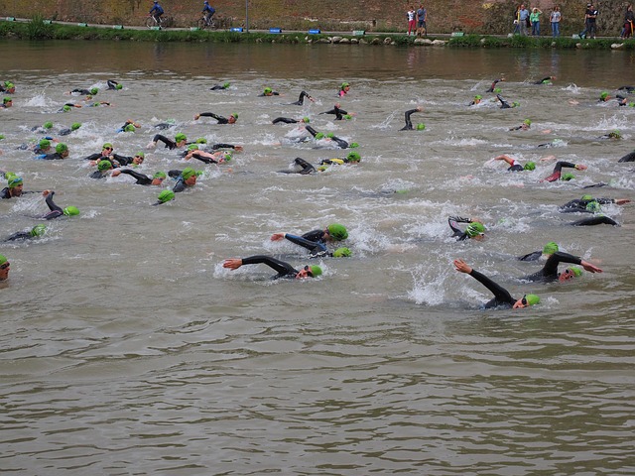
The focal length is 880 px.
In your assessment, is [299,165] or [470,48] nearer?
[299,165]

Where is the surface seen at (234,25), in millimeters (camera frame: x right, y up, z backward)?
(-4897, 12580, -52000)

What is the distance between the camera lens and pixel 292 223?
16234 millimetres

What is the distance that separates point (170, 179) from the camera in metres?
19.5

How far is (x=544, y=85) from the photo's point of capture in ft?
107

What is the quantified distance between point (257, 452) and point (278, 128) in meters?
18.6

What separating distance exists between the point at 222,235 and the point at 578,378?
25.2 ft

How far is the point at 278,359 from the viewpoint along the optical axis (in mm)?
10148

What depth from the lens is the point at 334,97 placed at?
3106cm

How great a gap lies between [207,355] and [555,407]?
3.96 meters

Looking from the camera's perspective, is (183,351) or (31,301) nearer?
(183,351)

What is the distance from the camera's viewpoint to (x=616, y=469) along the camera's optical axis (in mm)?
7555

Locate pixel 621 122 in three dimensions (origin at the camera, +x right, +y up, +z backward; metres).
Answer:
(8.85, 3.36, -25.61)

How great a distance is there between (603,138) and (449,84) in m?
10.8

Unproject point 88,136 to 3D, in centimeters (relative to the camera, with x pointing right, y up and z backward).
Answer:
(-640, 284, -2461)

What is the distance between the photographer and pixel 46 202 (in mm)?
17156

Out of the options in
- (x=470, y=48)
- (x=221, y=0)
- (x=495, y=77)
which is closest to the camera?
(x=495, y=77)

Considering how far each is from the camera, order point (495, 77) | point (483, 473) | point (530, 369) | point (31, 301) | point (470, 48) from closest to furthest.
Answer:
point (483, 473)
point (530, 369)
point (31, 301)
point (495, 77)
point (470, 48)

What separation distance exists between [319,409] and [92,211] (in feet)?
31.5

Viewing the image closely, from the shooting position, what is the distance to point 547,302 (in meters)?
11.9

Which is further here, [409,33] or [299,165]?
[409,33]

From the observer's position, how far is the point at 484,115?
2758 cm

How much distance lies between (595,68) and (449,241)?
24.9m
